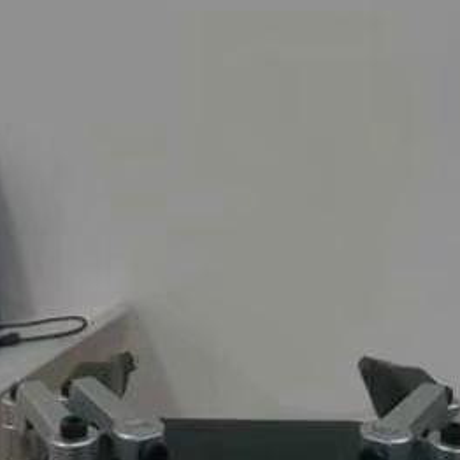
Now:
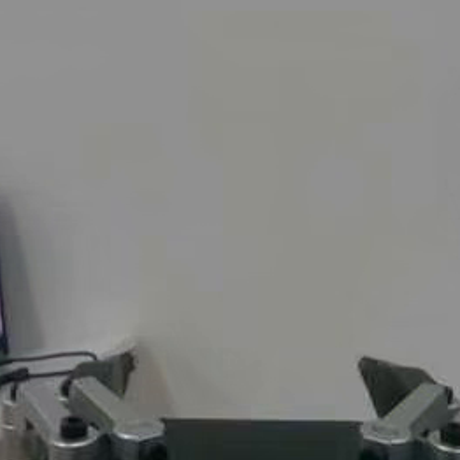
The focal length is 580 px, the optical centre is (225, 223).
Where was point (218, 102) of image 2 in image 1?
[204, 67]
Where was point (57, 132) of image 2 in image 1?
[42, 99]
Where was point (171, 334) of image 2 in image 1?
[160, 299]
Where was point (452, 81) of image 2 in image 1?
[436, 43]
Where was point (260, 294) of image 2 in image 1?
[248, 258]
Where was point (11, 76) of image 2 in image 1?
out of view
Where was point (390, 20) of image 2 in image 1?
out of view
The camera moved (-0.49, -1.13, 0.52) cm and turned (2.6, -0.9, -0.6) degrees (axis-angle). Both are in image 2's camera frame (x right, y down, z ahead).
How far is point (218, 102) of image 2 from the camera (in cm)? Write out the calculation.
Match in image 1: (204, 67)
Lens distortion: small
Without the rotation = (204, 67) rotated by (-2.6, 0.9, 0.6) degrees = (215, 95)
Parallax in y = 95 − 102 = -7 px, too small to triangulate
Depth ≈ 76.2 cm
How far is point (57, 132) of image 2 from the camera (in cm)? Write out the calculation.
Match in image 1: (42, 99)
Lens distortion: small
Without the rotation = (42, 99) rotated by (-2.6, 0.9, 0.6) degrees = (55, 125)
Parallax in y = 125 − 132 = -7 px, too small to triangulate
Depth ≈ 83.3 cm
